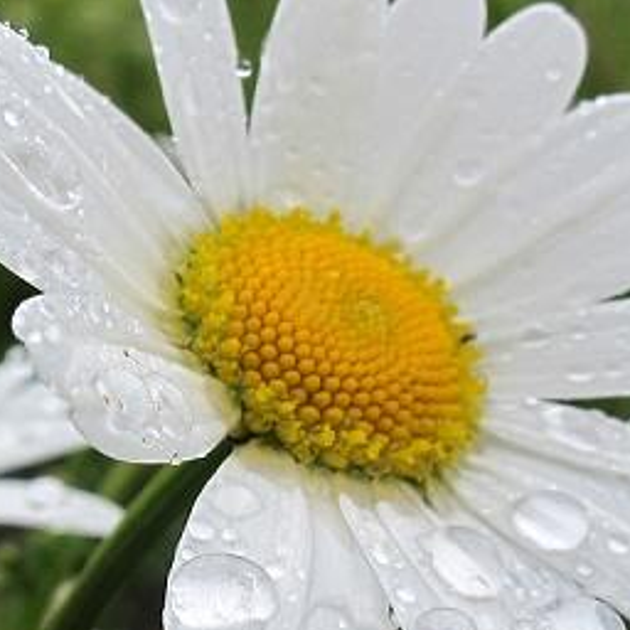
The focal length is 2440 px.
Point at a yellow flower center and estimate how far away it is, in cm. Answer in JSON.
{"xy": [333, 343], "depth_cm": 10.7}
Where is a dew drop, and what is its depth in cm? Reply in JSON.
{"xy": [220, 591], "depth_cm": 9.3}
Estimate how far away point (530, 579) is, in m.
0.102
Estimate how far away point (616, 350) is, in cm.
11.2
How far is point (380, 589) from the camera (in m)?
0.099
